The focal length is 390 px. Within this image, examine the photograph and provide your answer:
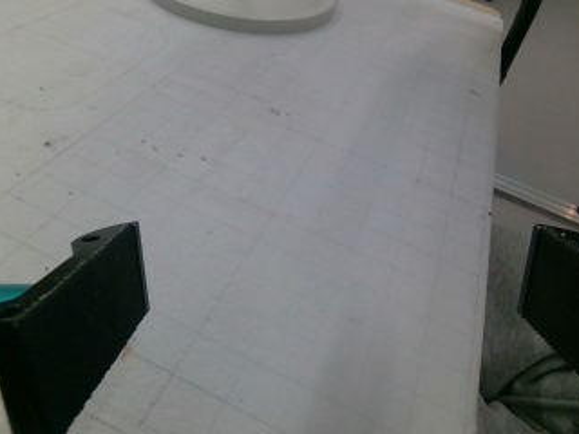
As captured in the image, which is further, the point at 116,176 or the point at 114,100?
the point at 114,100

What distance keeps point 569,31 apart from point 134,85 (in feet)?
10.16

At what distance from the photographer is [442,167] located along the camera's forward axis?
0.28 meters

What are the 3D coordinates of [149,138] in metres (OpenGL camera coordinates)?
(-0.088, 0.050, -0.248)

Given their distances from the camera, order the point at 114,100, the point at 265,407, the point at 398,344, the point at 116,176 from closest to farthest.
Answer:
the point at 265,407
the point at 398,344
the point at 116,176
the point at 114,100

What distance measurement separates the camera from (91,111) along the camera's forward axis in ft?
0.84

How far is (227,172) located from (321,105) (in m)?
0.11

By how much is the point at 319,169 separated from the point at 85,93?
0.17 m

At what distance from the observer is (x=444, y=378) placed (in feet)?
0.57

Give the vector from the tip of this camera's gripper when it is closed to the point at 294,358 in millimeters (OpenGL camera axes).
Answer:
(-9, -54, -57)

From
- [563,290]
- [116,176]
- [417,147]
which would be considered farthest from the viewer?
[417,147]

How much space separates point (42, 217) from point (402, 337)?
0.19m

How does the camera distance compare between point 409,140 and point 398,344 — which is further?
point 409,140

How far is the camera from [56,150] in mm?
228

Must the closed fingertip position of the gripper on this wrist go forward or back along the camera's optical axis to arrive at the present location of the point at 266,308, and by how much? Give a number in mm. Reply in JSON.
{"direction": "forward", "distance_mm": 71}

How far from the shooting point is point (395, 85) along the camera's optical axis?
0.35m

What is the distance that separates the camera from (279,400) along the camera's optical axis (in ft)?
0.52

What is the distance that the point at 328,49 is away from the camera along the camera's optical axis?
37.4 centimetres

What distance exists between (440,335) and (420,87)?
24.5 centimetres

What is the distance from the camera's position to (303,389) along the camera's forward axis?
0.533 ft

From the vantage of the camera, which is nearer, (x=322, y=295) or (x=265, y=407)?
(x=265, y=407)

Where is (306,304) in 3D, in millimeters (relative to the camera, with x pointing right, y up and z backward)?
(8, -42, -189)

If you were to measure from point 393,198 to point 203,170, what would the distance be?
11.9 centimetres

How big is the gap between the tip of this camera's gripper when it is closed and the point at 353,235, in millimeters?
113

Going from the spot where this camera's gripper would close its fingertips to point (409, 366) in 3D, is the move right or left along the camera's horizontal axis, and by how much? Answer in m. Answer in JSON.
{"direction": "right", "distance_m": 0.044}

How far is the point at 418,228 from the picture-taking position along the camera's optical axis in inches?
9.27

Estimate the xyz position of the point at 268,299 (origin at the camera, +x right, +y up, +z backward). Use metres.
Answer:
(-0.010, -0.039, -0.188)
